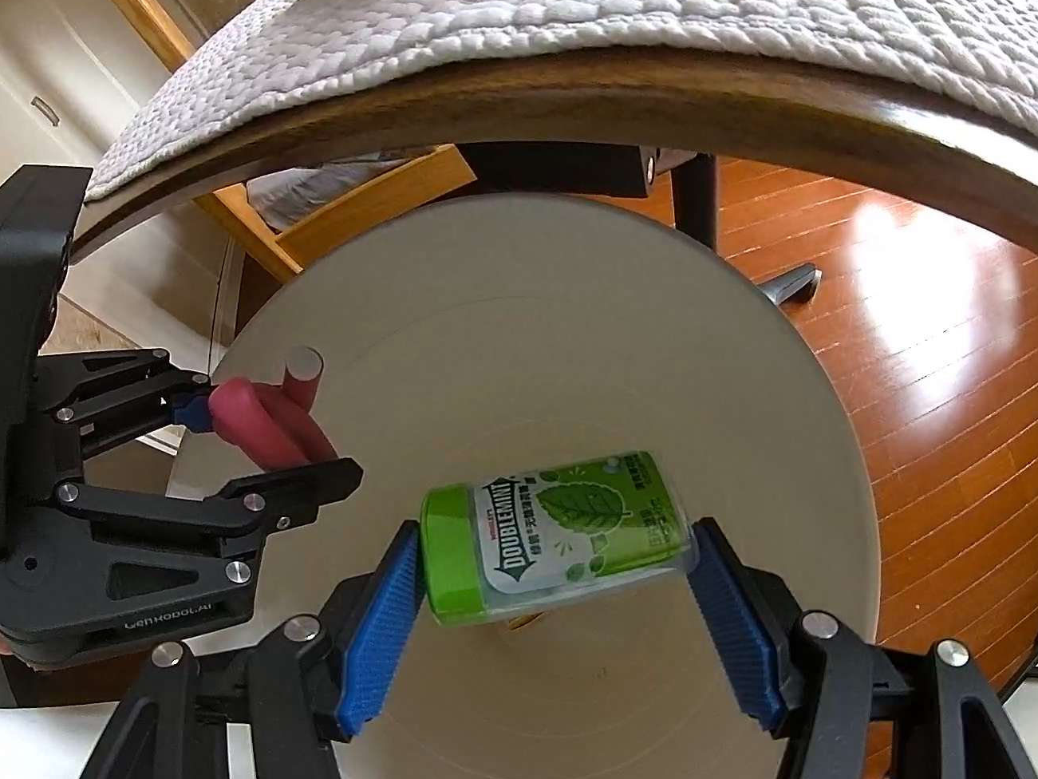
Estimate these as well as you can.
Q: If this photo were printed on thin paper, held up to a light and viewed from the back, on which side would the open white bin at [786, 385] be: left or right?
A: left
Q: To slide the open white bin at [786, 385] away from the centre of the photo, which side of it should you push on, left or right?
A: left
